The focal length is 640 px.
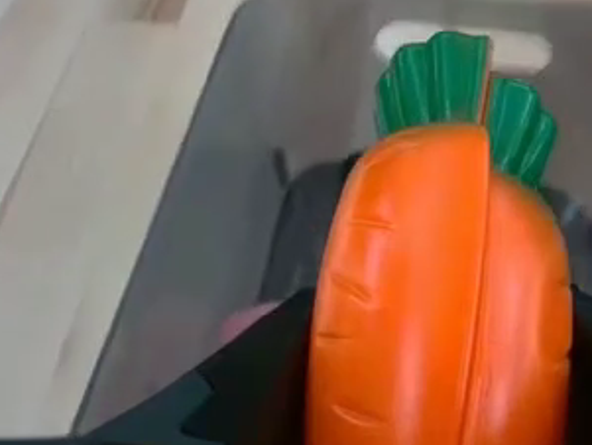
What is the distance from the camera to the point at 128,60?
1.029 feet

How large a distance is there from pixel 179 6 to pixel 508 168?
10.67 inches

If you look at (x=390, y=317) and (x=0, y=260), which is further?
(x=0, y=260)

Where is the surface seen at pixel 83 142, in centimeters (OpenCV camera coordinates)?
(-9.1, -3.5, 28.7)

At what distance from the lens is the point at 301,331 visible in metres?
0.088

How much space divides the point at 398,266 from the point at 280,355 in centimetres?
1.8

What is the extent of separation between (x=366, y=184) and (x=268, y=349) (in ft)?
0.088

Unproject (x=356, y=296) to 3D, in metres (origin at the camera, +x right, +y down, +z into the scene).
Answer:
(0.008, 0.009, 0.082)

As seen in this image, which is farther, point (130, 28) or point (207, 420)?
point (130, 28)

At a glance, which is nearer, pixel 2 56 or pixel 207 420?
pixel 207 420

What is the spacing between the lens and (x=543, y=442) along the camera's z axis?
7.8 cm

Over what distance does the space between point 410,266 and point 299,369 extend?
0.064ft

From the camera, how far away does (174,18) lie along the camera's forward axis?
1.077 ft

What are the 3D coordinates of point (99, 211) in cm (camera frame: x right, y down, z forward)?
(-7.8, -0.5, 26.6)

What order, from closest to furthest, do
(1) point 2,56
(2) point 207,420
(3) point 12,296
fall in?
(2) point 207,420, (3) point 12,296, (1) point 2,56

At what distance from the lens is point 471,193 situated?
84mm

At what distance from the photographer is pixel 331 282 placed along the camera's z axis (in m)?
0.086

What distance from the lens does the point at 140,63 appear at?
311 mm

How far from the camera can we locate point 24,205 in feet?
0.886

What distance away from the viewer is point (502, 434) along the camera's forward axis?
0.075 metres

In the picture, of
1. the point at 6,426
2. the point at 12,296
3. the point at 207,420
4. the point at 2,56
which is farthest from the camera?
the point at 2,56

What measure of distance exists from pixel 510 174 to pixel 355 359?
0.042 m

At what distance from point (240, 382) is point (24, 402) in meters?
0.179
